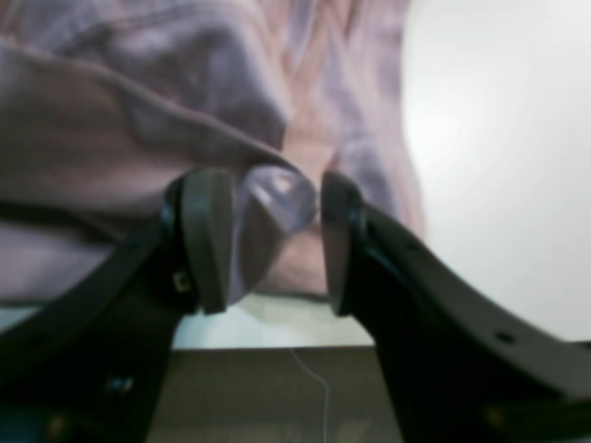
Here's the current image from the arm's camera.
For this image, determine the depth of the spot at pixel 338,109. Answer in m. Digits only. 0.149
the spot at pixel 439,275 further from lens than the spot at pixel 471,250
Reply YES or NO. NO
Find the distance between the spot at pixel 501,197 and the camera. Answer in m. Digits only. 0.189
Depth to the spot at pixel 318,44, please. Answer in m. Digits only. 0.148
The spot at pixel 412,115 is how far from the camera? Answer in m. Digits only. 0.175
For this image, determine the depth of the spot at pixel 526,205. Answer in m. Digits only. 0.192
